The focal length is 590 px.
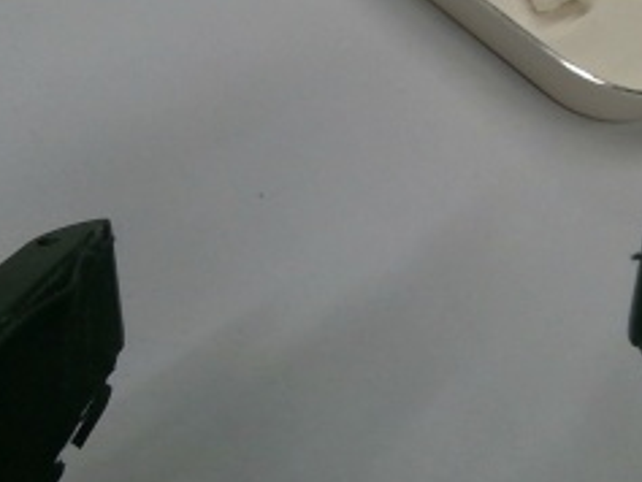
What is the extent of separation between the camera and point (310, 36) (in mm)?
184

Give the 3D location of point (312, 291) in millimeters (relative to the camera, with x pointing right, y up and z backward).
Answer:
(-2, -12, -142)

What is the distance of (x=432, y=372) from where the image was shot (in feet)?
0.441

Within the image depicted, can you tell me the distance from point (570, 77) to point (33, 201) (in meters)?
0.147

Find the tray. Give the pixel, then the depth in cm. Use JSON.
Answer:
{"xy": [497, 17], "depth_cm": 16.8}

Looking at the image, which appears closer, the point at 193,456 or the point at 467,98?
the point at 193,456

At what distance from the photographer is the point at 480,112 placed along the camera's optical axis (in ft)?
0.569

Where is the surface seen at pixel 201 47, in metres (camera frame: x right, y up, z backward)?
(-0.037, 0.060, -0.178)

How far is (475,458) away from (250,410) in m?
0.048

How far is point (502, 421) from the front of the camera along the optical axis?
13.0cm

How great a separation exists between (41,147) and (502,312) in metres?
0.126

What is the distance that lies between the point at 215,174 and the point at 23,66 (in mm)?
70

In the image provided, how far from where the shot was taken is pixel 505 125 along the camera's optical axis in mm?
172

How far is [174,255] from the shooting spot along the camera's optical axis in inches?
5.64

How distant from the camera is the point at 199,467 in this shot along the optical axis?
0.121 meters

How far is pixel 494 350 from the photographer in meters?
0.138

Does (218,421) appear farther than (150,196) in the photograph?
No

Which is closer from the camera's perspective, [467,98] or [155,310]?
[155,310]
